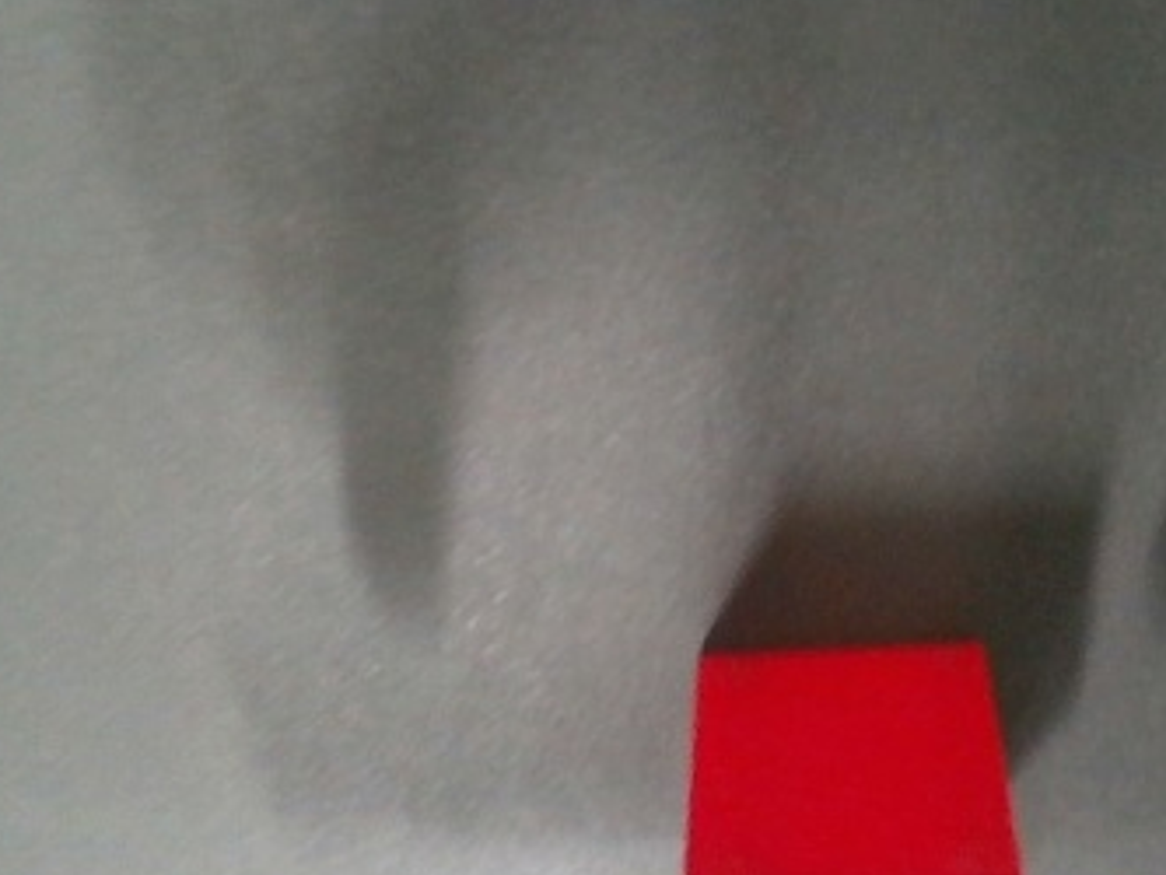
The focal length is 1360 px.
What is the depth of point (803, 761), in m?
0.153
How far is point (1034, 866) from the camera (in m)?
0.193
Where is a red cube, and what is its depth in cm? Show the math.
Pixel: (852, 852)
Edge pixels: (688, 857), (1017, 857)
Size in the image = 1017 - 688 = 329 px
True size: about 3.4 cm
Depth = focal length * true size / size in the image = 1360 * 3.4 / 329 = 14.1 cm
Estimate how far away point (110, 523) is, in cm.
16.1
